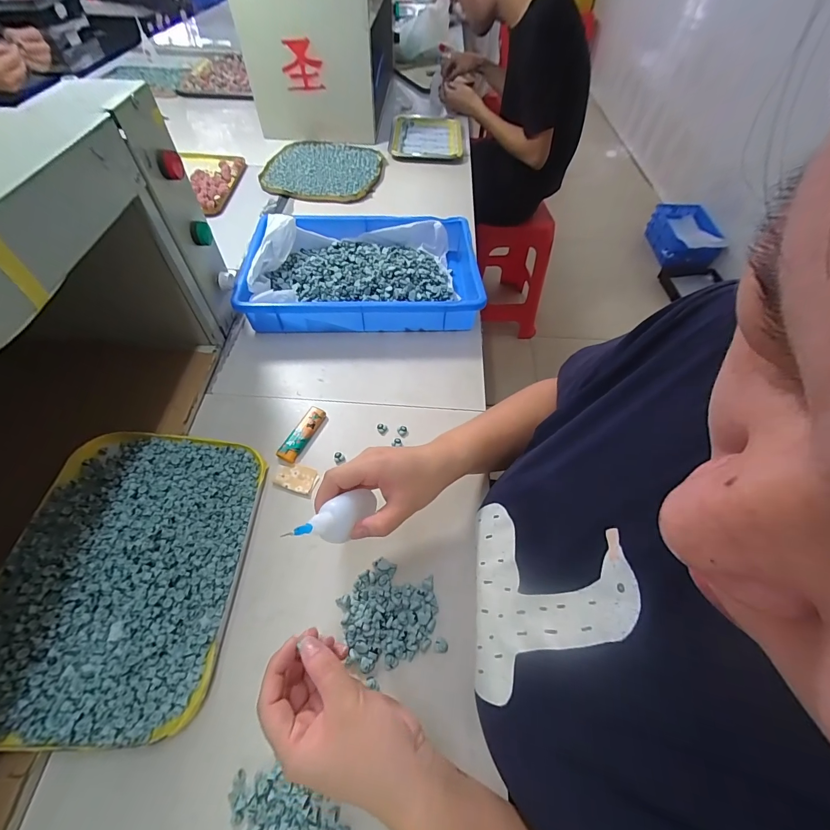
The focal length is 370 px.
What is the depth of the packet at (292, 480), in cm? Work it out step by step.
Opposite edges: (277, 469), (315, 484)
True size ≈ 4.8 cm
Apparent size = √((315 − 277)² + (484 − 469)²) = 41 px
Distance = focal length × true size ÷ apparent size = 370 × 4.8 ÷ 41 = 43.3 cm
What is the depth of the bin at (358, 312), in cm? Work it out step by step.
Opposite edges: (234, 283), (483, 283)
True size ≈ 40.9 cm
Apparent size = 483 − 234 = 249 px
Distance = focal length × true size ÷ apparent size = 370 × 40.9 ÷ 249 = 60.8 cm
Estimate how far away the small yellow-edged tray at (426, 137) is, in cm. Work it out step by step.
Opposite edges: (390, 136), (463, 139)
True size ≈ 19.1 cm
Apparent size = √((463 − 390)² + (139 − 136)²) = 73 px
Distance = focal length × true size ÷ apparent size = 370 × 19.1 ÷ 73 = 96.8 cm
